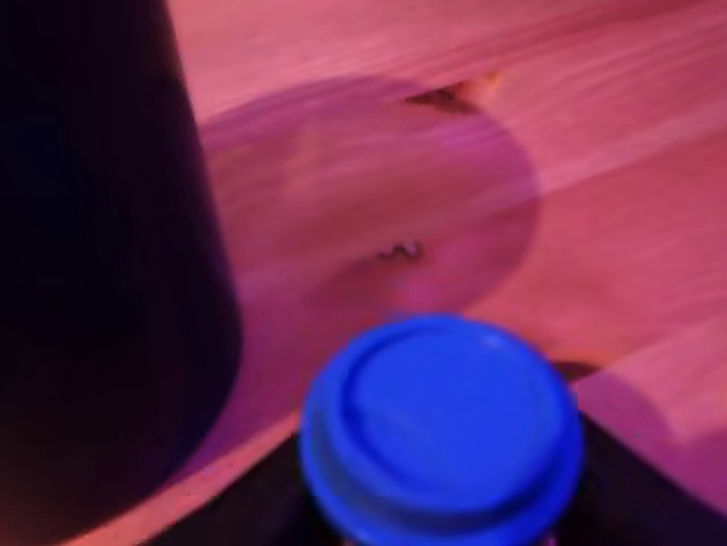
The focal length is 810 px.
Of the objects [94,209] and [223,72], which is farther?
[223,72]

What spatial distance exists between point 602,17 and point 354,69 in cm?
7.7

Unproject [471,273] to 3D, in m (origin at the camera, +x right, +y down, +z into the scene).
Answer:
(0.023, 0.000, 0.174)

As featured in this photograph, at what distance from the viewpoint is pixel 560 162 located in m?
0.196

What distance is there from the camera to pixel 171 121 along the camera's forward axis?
0.111 metres

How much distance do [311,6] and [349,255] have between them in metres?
0.100

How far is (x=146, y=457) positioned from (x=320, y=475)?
5.6 cm

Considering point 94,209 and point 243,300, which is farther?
point 243,300

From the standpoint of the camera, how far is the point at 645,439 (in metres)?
0.148

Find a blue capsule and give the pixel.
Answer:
(440, 444)

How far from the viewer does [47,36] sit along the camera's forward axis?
0.084 m

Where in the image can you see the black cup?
(2,220)

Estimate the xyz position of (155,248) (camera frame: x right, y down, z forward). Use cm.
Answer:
(-2.9, -0.3, 11.5)

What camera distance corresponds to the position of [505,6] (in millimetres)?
241

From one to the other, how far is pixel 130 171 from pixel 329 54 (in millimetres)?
133

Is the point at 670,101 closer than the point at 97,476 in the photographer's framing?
No

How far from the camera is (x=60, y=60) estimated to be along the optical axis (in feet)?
0.283

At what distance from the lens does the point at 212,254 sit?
0.448 feet

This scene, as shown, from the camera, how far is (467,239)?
0.592 ft
